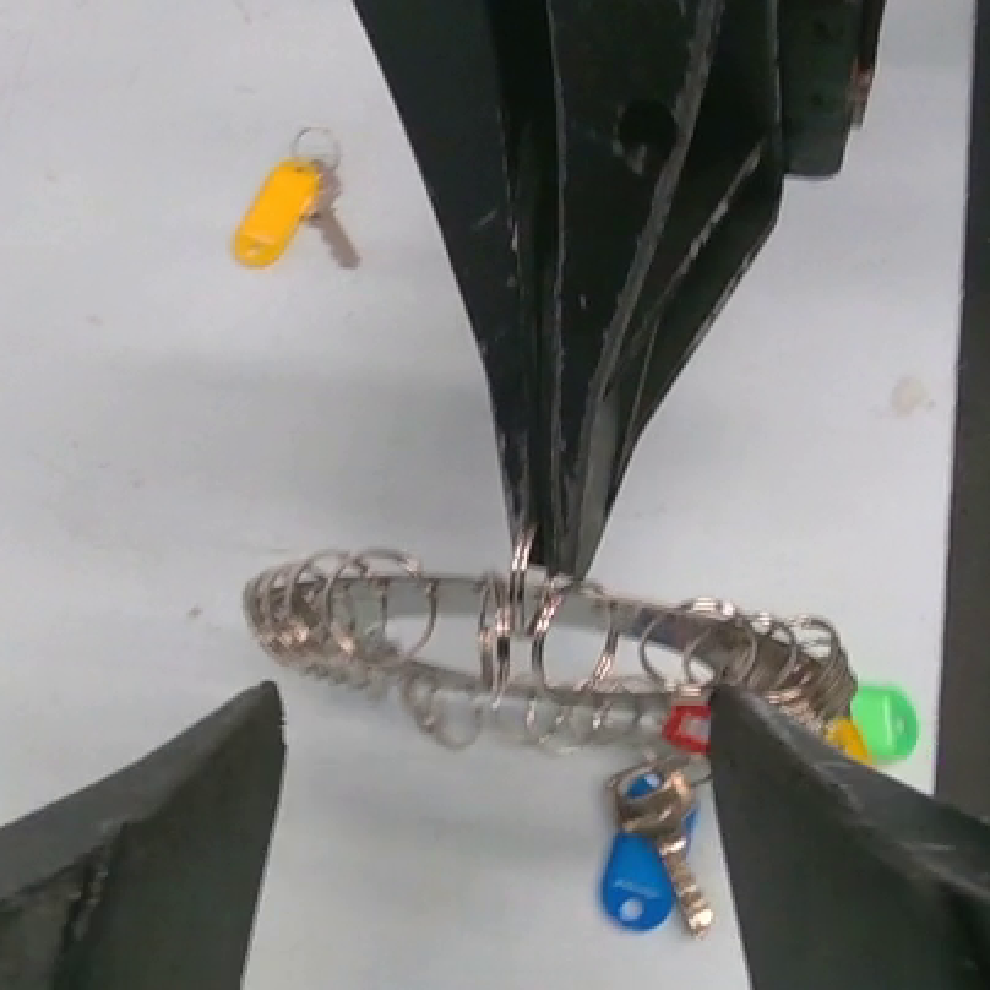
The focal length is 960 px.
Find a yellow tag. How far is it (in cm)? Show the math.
Pixel: (290, 194)
Edges: (245, 263), (311, 163)
Apparent size = √((311 - 245)² + (263 - 163)²) = 120 px
Real size ≈ 4.9 cm
Depth = focal length · real size / apparent size = 960 · 4.9 / 120 = 39.2 cm
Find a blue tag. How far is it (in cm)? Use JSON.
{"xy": [638, 895], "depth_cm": 28.6}
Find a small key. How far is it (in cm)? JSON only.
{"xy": [655, 814], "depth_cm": 29.0}
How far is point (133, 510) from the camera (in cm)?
34.9
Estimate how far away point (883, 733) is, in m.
0.292
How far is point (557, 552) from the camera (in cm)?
17.0
